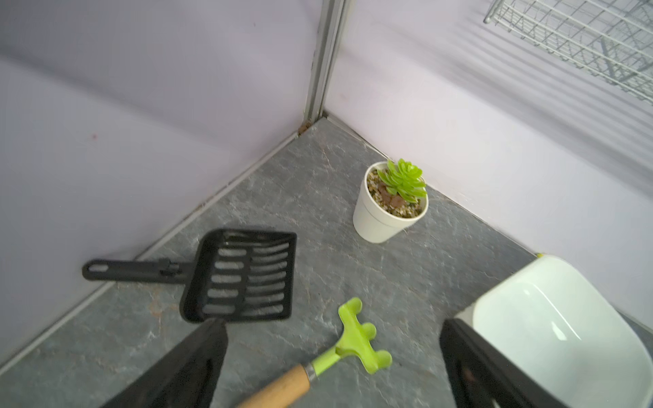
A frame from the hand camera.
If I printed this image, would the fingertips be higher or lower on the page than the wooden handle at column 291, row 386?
higher
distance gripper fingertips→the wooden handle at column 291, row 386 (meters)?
~0.175 m
